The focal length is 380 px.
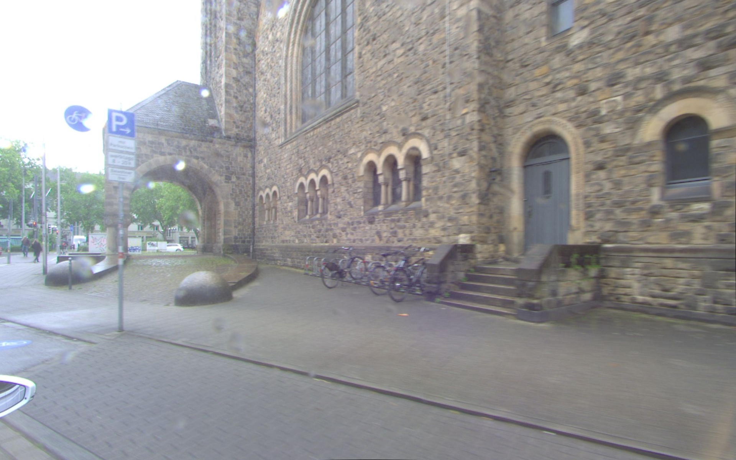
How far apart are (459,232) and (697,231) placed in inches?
170

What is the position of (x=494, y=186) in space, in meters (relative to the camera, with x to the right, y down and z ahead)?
(2.98, -1.14, 8.89)

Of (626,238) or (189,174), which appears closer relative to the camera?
(626,238)

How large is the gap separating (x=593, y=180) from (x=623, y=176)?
0.52m

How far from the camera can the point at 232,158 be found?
2119 centimetres

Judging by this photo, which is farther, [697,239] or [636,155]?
[636,155]

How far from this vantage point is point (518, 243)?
29.7ft

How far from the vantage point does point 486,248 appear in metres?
8.86

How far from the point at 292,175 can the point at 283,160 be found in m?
1.41

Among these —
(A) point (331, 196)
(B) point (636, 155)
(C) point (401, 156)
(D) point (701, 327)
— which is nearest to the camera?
(D) point (701, 327)

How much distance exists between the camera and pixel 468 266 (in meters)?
8.44

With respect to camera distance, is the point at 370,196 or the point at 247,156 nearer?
the point at 370,196

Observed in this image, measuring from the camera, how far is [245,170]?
21619mm

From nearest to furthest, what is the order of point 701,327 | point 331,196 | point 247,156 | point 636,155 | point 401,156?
1. point 701,327
2. point 636,155
3. point 401,156
4. point 331,196
5. point 247,156

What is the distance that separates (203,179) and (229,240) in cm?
431

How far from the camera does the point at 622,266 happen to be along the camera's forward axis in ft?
23.1

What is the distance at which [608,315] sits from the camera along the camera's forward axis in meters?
6.76

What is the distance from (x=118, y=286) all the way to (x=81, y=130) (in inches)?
283

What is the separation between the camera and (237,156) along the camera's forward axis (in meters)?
21.4

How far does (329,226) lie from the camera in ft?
47.4

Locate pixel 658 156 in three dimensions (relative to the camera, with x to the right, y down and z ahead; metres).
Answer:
(5.16, -1.37, 6.69)

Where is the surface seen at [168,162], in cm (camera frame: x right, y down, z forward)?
(-1029, -371, 1939)

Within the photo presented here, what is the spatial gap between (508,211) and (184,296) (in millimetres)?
7903
